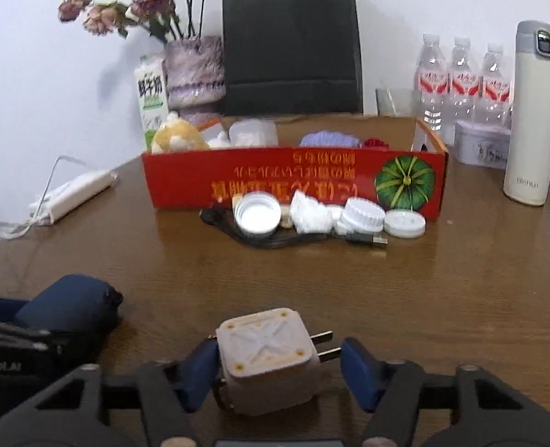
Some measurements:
Check which of the spot at pixel x=122, y=46 and the spot at pixel x=524, y=266 is farther from the camera.
the spot at pixel x=122, y=46

For this image, determine the depth of the spot at pixel x=6, y=386.
4.1 inches

If I drew a straight line from the spot at pixel x=524, y=266 to the spot at pixel x=385, y=19, how long would it be?
21.9 inches

Please determine how far apart the spot at pixel x=543, y=131 and the spot at pixel x=53, y=32 are.
48.6 inches

i need the depth for the spot at pixel x=543, y=131
11.7 inches

